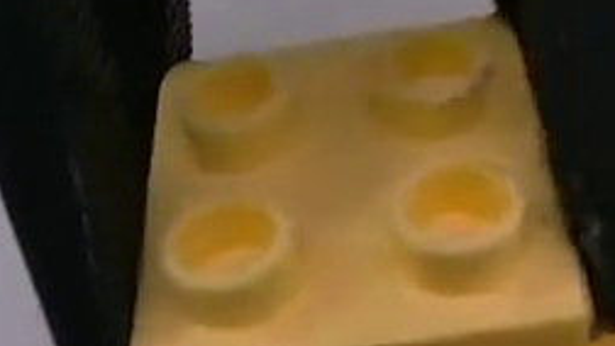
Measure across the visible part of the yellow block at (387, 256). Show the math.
Actual size ≈ 3.1 cm
Opposite edges: (140, 292), (563, 232)
Size in pixels = √((563 − 140)² + (292 − 232)²) = 427 px
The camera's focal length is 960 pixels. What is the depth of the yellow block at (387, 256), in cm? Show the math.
Distance from the camera = focal length × actual size ÷ size in pixels = 960 × 3.1 ÷ 427 = 7.0 cm
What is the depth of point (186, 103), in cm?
7.9
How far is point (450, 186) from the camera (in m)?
0.07
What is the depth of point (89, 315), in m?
0.07
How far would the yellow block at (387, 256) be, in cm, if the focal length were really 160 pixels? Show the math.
Distance from the camera = focal length × actual size ÷ size in pixels = 160 × 3.1 ÷ 427 = 1.2 cm
